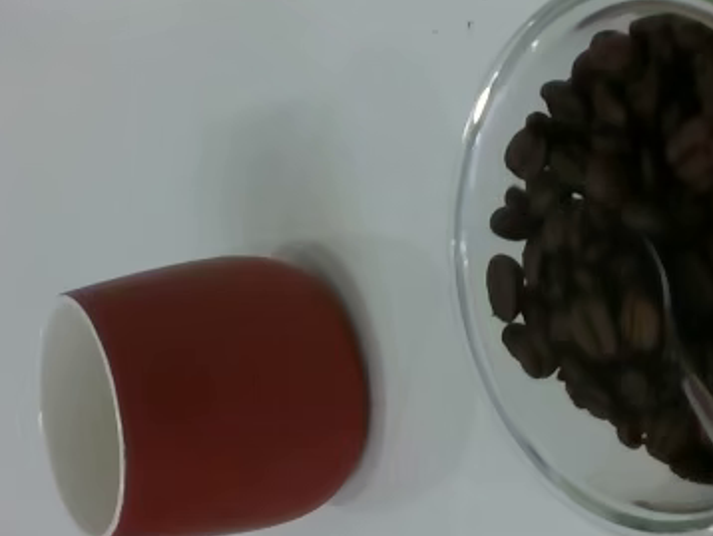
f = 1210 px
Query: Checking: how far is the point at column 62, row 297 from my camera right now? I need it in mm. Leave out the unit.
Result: 389
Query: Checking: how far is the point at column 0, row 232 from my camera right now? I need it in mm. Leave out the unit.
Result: 737
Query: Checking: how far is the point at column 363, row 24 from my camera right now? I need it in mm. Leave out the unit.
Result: 387
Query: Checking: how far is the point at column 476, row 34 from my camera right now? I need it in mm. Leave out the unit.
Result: 340
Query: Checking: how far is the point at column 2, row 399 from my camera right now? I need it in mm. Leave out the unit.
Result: 776
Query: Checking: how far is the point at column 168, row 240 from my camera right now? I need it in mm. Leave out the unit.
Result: 530
